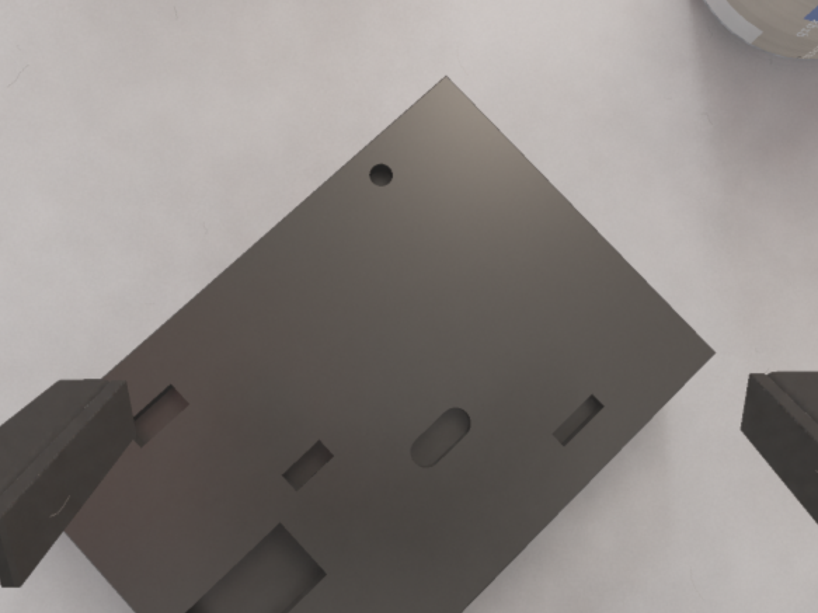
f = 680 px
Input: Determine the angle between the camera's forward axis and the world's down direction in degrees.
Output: 7 degrees
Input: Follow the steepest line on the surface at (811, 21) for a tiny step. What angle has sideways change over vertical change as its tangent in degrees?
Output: 0 degrees
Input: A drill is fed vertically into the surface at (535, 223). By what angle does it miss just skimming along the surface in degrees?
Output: 90 degrees
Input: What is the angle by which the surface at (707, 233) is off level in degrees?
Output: 0 degrees
